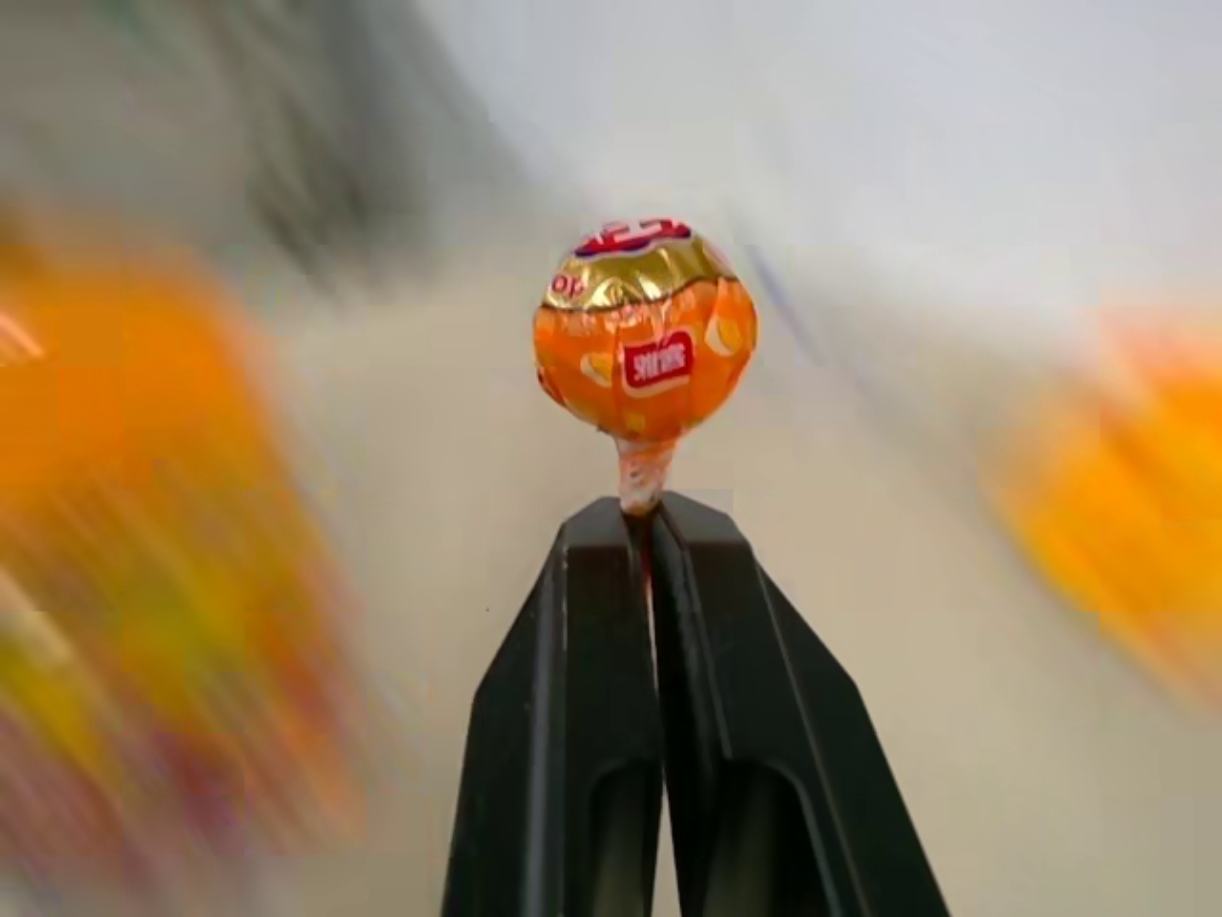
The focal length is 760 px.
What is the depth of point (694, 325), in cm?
8.4
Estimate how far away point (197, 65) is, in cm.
81.2
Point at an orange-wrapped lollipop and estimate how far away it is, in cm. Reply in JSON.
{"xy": [644, 335], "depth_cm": 8.3}
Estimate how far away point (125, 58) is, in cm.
80.2
